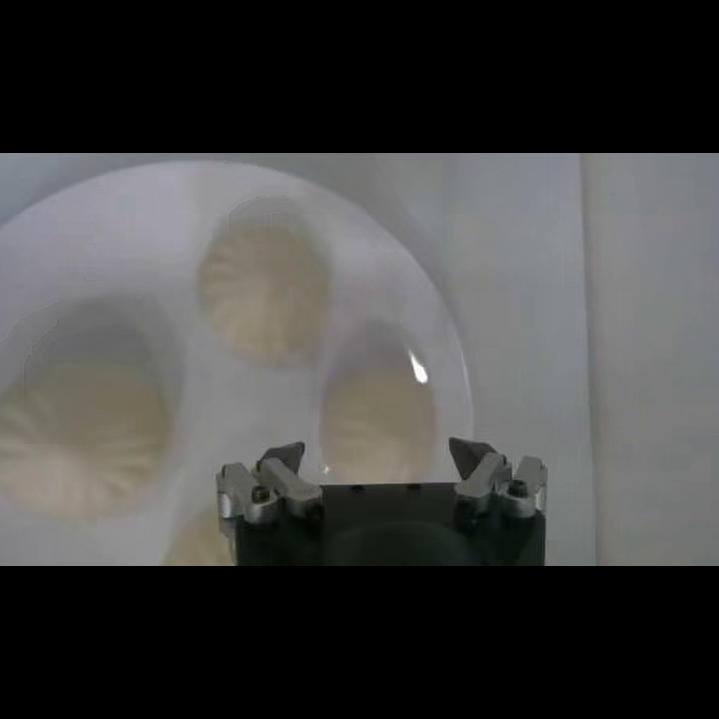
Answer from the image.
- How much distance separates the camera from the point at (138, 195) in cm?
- 22.7 cm
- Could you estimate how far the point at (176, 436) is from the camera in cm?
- 24.4 cm
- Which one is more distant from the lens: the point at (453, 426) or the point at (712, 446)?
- the point at (712, 446)
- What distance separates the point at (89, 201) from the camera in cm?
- 21.8 cm
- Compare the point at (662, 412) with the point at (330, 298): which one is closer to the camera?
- the point at (330, 298)
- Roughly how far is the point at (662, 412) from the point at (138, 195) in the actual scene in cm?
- 48.7 cm
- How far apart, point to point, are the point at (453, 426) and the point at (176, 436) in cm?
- 19.0 cm
